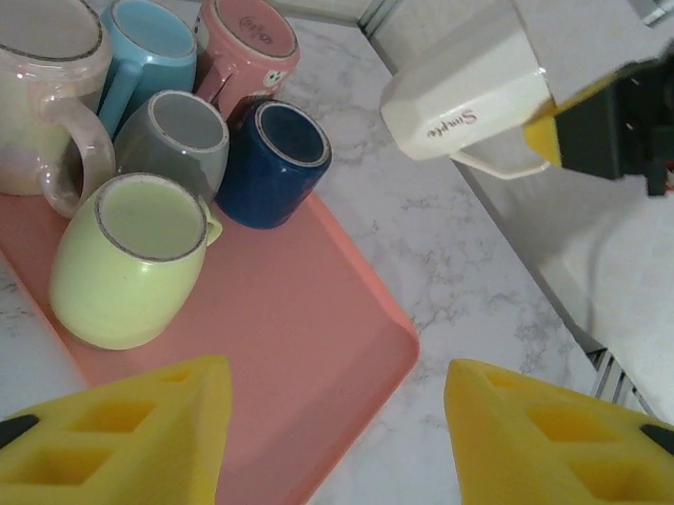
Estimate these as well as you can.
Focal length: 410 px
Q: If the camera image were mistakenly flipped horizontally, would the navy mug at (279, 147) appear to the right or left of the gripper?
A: Right.
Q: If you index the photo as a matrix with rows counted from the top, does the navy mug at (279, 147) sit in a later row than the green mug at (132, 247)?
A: No.
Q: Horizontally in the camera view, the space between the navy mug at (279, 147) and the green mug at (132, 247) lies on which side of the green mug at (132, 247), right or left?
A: Right.
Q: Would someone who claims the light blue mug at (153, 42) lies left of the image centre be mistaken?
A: No.
